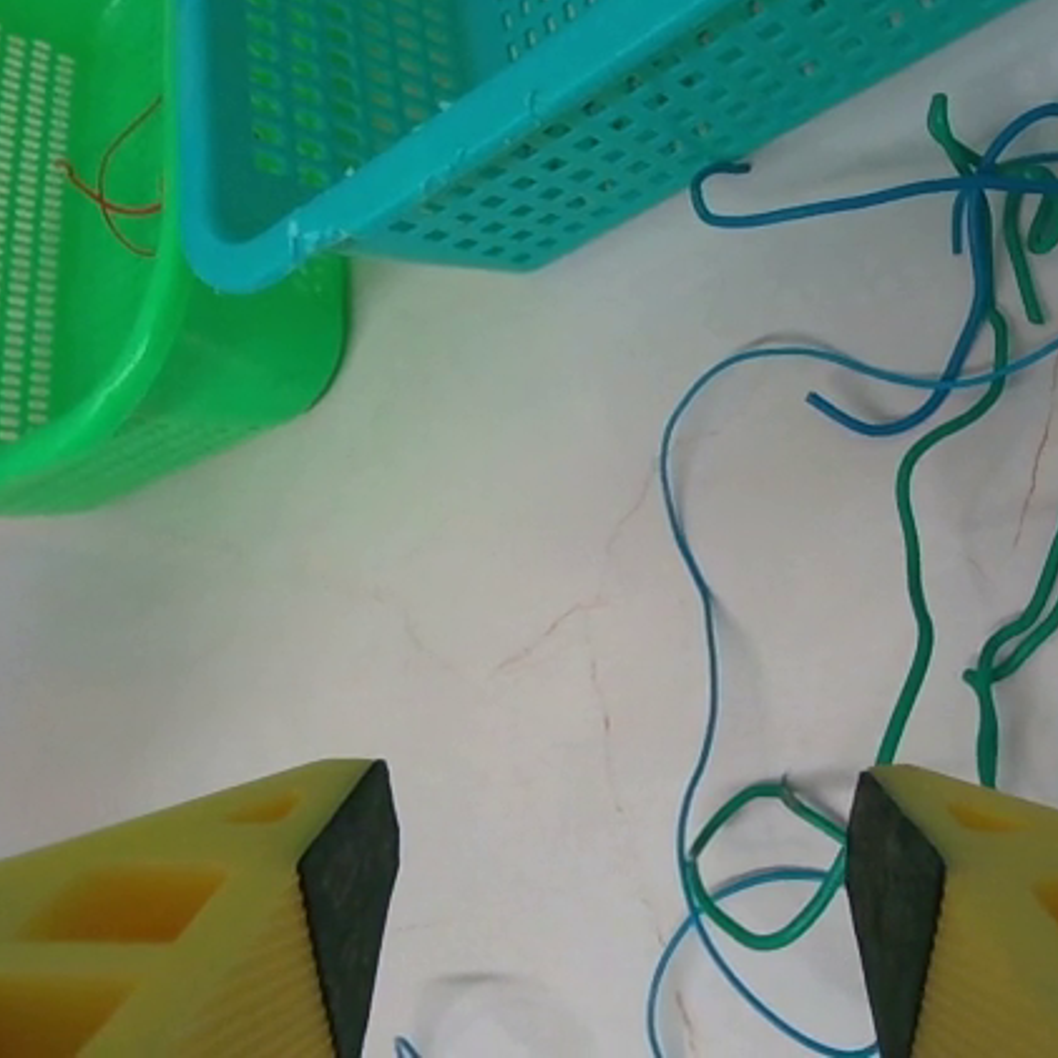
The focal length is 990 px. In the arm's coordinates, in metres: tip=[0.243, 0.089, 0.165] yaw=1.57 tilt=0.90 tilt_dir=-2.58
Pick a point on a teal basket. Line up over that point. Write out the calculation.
Teal basket: at (458, 59)
Where the gripper would land: (1009, 758)
Error right in the picture ≈ -0.167 m
Error up in the picture ≈ 0.240 m
Picture right, in the arm's axes = (cos(yaw), sin(yaw)) = (cos(1.57), sin(1.57)) = (0.001, 1.000)
Picture up, in the arm's axes = (-sin(yaw), cos(yaw)) = (-1.000, 0.001)
Move = error right · picture right + error up · picture up = -0.167 · (0.001, 1.000) + 0.240 · (-1.000, 0.001) = (-0.240, -0.167) m
Goal = tip + move = (0.243, 0.089) + (-0.240, -0.167) = (0.003, -0.078) m
Distance to move = √((-0.240)² + (-0.167)²) = 0.292 m
Lined up before the move (within 0.02 m)? 0.292 ≥ 0.02, so no
